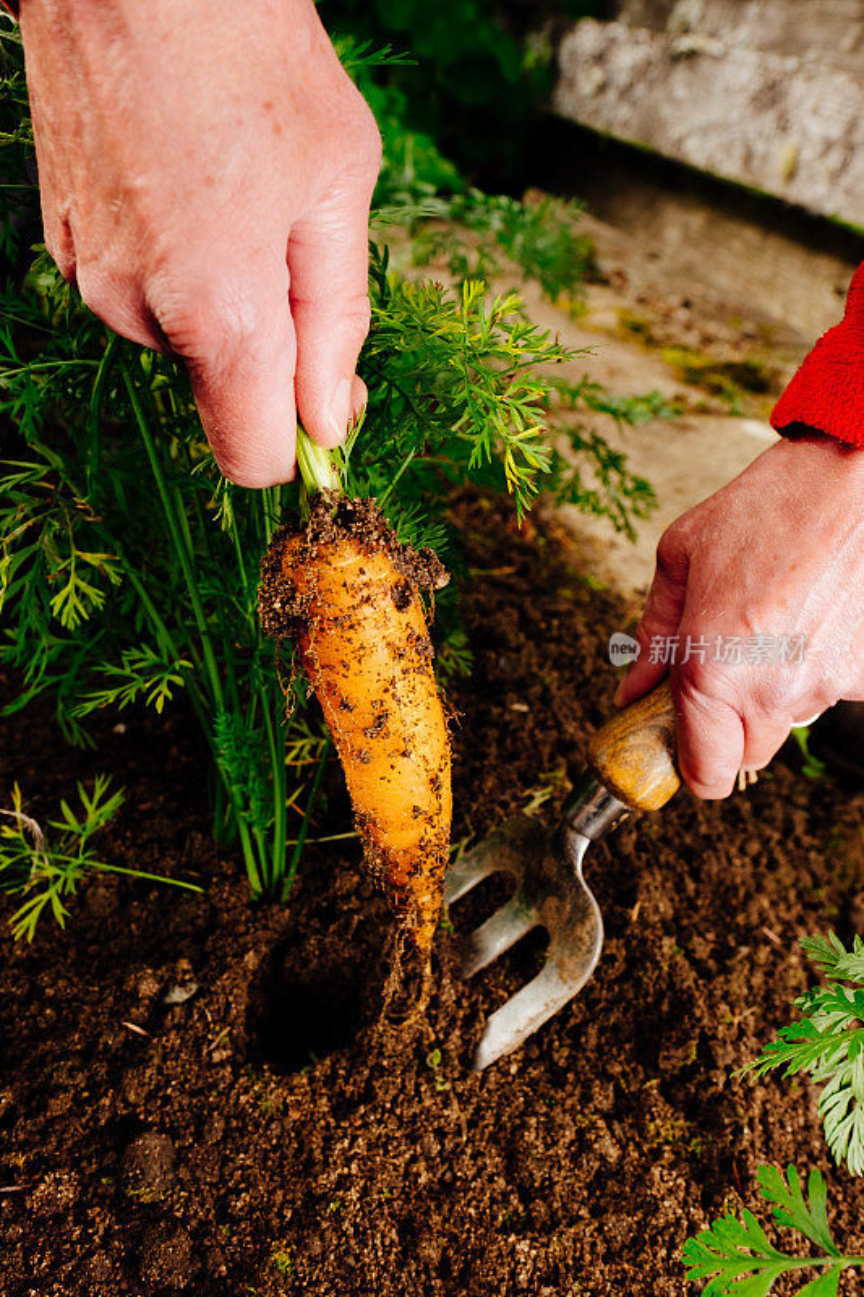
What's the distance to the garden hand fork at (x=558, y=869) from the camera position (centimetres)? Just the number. 39.9
